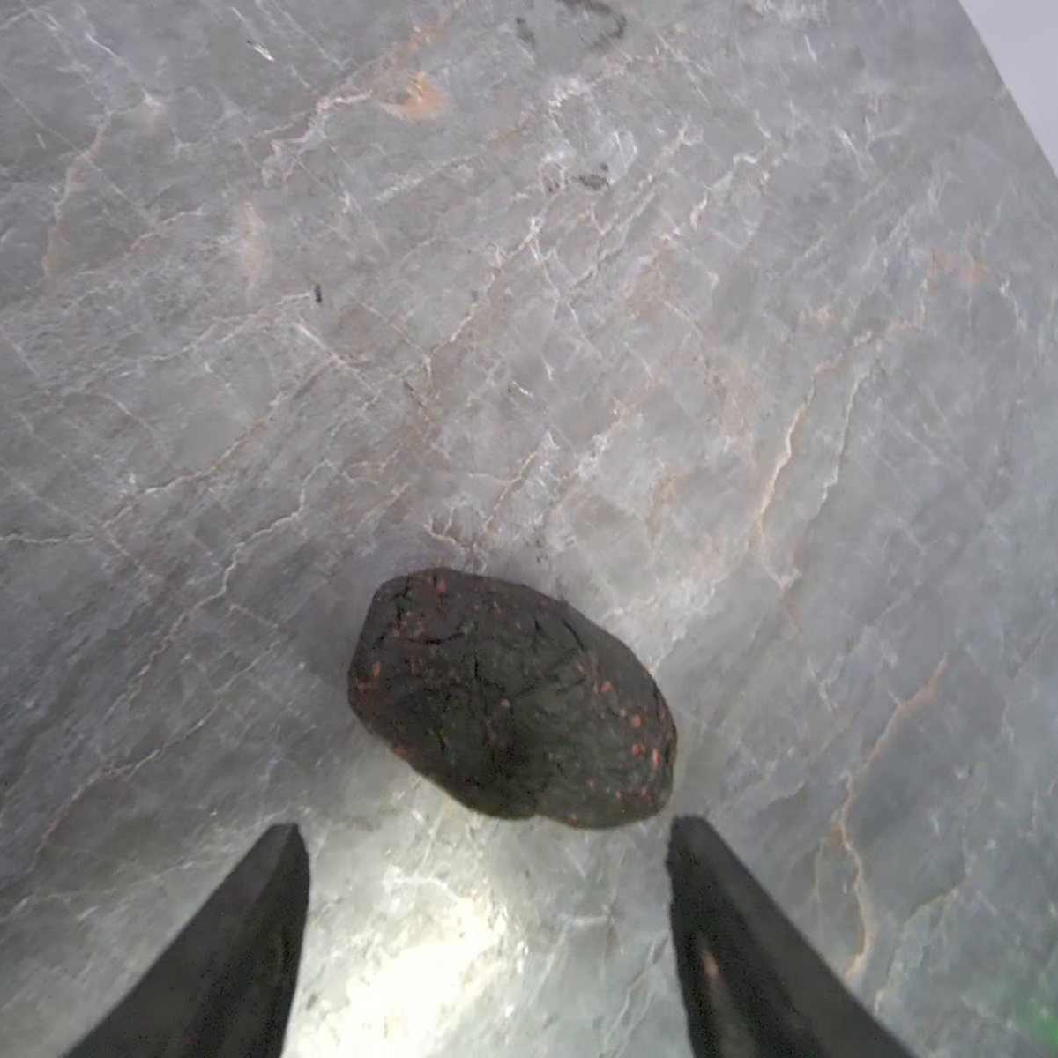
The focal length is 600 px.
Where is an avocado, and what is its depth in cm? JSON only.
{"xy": [511, 701], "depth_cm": 12.4}
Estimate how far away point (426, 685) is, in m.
0.122
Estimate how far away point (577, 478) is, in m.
0.191
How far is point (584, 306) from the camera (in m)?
0.203
